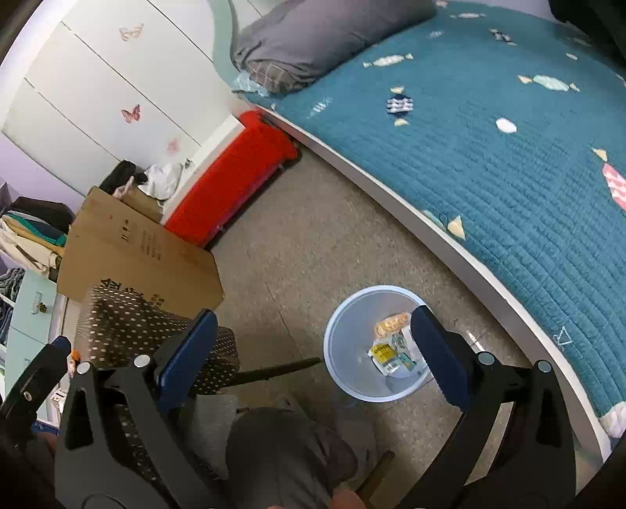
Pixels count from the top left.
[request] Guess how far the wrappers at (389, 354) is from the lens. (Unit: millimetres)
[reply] 621 millimetres
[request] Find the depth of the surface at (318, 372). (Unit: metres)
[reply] 0.739 metres
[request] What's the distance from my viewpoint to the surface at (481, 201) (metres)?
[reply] 0.283 metres
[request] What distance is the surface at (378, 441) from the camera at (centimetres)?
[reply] 52.6 centimetres
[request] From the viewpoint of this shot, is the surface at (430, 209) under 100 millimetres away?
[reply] no
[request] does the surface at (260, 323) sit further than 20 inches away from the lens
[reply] yes
